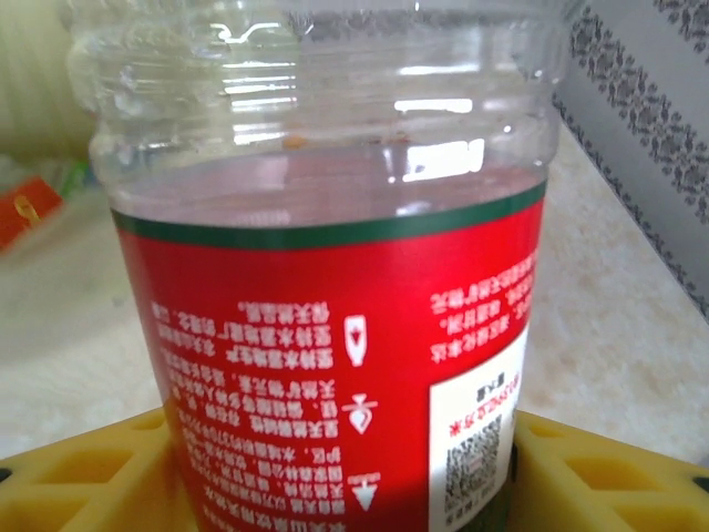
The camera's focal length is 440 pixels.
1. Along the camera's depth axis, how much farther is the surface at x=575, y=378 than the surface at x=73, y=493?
473 mm
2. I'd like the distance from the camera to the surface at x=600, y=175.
711 mm
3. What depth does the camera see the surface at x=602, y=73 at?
738 mm
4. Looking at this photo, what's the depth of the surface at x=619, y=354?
567 mm
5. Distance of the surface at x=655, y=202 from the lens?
721 mm
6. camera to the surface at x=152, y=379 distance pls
407 mm
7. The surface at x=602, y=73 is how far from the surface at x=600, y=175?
184 mm
